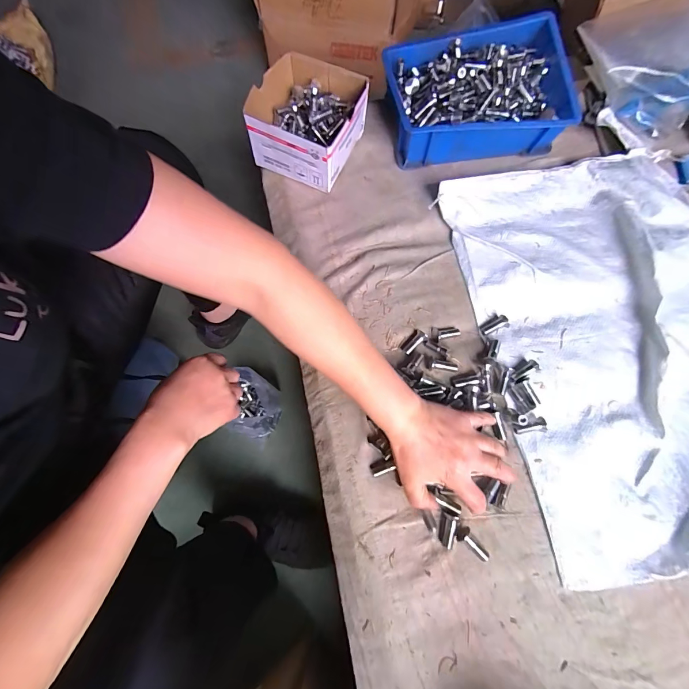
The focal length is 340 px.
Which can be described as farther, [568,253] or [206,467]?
[206,467]

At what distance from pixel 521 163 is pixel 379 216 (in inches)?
9.95

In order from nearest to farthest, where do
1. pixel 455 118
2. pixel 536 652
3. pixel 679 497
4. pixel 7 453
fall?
pixel 7 453, pixel 536 652, pixel 679 497, pixel 455 118

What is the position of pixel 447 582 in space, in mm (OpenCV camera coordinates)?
(110, 254, 365)

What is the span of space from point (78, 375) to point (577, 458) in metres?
0.592

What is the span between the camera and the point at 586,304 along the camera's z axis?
468 millimetres

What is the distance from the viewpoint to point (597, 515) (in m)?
0.383

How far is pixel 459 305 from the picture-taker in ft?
1.555

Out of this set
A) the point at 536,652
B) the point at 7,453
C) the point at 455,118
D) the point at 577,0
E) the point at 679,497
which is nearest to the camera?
the point at 7,453

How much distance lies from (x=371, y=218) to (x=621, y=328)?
1.234ft

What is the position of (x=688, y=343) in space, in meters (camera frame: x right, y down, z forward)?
(0.449, -0.001, 0.446)

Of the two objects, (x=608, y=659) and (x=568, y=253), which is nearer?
(x=608, y=659)

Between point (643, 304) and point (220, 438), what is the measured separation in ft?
2.505

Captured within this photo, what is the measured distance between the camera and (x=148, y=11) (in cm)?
114.8

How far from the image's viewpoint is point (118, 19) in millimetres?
1141

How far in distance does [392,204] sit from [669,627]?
59.6 cm

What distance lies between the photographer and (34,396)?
0.801 ft

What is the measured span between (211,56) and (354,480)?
1394 mm

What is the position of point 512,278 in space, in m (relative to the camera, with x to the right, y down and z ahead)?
(0.235, -0.092, 0.477)

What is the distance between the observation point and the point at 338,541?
39.6cm

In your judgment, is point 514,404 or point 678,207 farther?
point 678,207

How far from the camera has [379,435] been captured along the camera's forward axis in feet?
1.316

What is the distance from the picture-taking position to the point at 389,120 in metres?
0.574
